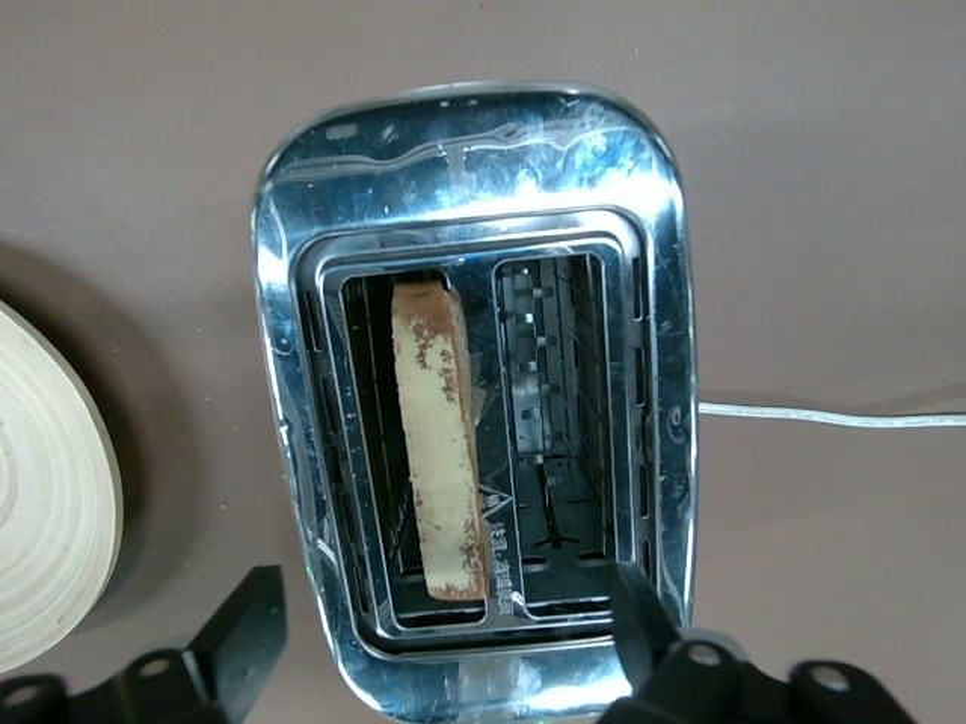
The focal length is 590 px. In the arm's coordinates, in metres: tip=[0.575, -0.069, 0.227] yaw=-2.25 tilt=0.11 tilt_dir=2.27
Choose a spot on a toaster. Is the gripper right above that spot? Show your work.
Toaster: pixel (529, 196)
Going straight down, the gripper lands at: (453, 530)
Offset right in the image ≈ 0.025 m
Offset up in the image ≈ 0.105 m
Image right, in the arm's axes = (cos(yaw), sin(yaw)) = (cos(-2.25), sin(-2.25)) = (-0.628, -0.778)
Image up, in the arm's axes = (-sin(yaw), cos(yaw)) = (0.778, -0.628)
Move = offset right * image right + offset up * image up = 0.025 * (-0.628, -0.778) + 0.105 * (0.778, -0.628) = (0.066, -0.085) m
New position = tip + move = (0.575, -0.069) + (0.066, -0.085) = (0.641, -0.154) m
Distance to move = sqrt(0.066^2 + (-0.085)^2) = 0.108 m
Lined up (within 0.02 m)? 0.108 >= 0.02, so no
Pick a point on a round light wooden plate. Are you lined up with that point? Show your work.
Round light wooden plate: pixel (62, 513)
Going straight down, the gripper lands at: (453, 530)
Offset right in the image ≈ -0.277 m
Offset up in the image ≈ -0.086 m, after correcting for the viewing angle (in raw pixels, the point is above the landing spot)
Image right, in the arm's axes = (cos(yaw), sin(yaw)) = (cos(-2.25), sin(-2.25)) = (-0.628, -0.778)
Image up, in the arm's axes = (-sin(yaw), cos(yaw)) = (0.778, -0.628)
Move = offset right * image right + offset up * image up = -0.277 * (-0.628, -0.778) + (-0.086) * (0.778, -0.628) = (0.107, 0.270) m
New position = tip + move = (0.575, -0.069) + (0.107, 0.270) = (0.682, 0.201) m
Distance to move = sqrt(0.107^2 + 0.270^2) = 0.290 m
Lined up (within 0.02 m)? 0.290 >= 0.02, so no
